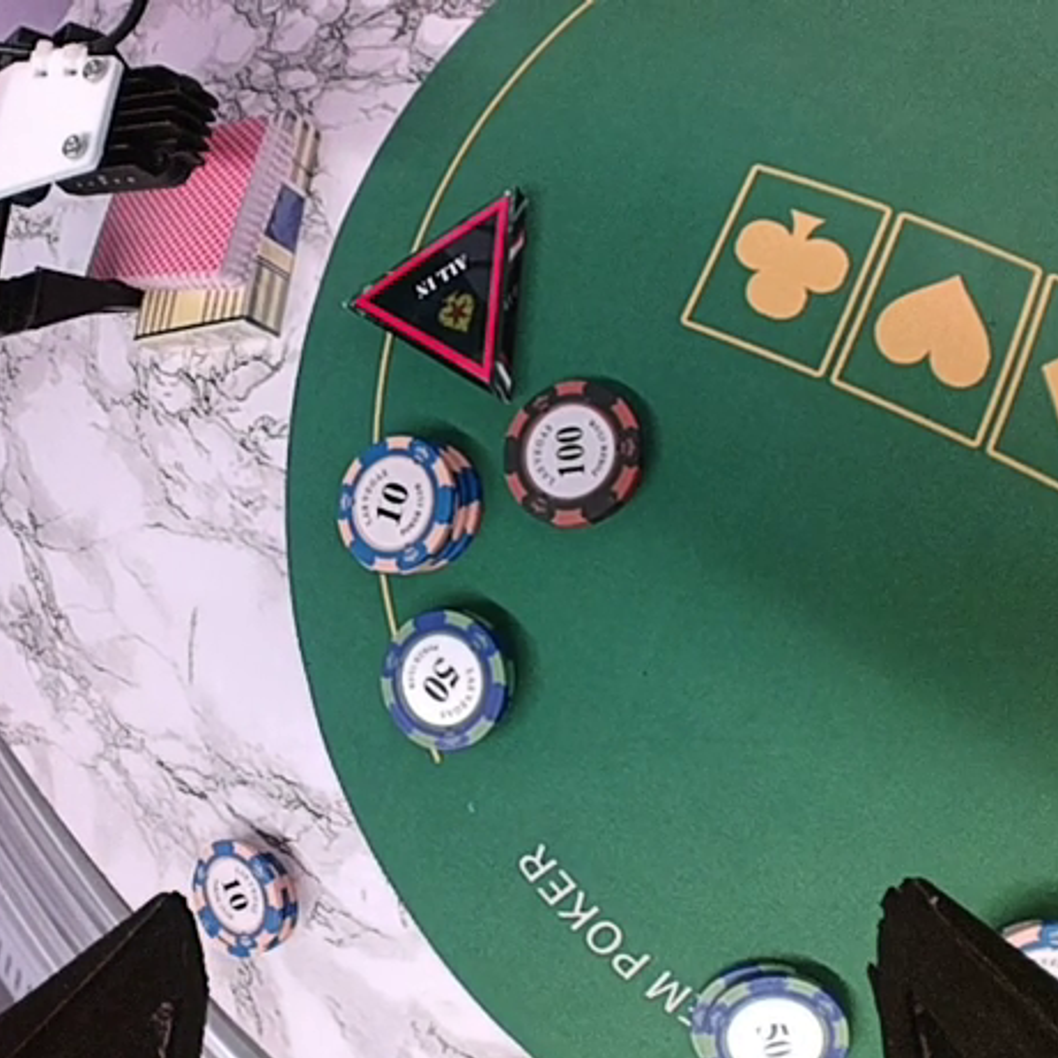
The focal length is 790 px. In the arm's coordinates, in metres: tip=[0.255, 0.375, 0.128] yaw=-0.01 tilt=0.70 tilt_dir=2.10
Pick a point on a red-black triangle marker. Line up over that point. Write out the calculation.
Red-black triangle marker: at (449, 300)
Where the gripper would land: (711, 795)
Gap right in the picture: about -0.071 m
Gap up in the picture: about 0.144 m
Picture right, in the arm's axes = (cos(yaw), sin(yaw)) = (cos(-0.01), sin(-0.01)) = (1.000, -0.010)
Picture up, in the arm's axes = (-sin(yaw), cos(yaw)) = (0.010, 1.000)
Move = gap right * picture right + gap up * picture up = -0.071 * (1.000, -0.010) + 0.144 * (0.010, 1.000) = (-0.070, 0.145) m
Goal = tip + move = (0.255, 0.375) + (-0.070, 0.145) = (0.185, 0.520) m
Distance to move = sqrt((-0.070)^2 + 0.145^2) = 0.161 m
Lined up to begin with (within 0.02 m)? 0.161 >= 0.02, so no
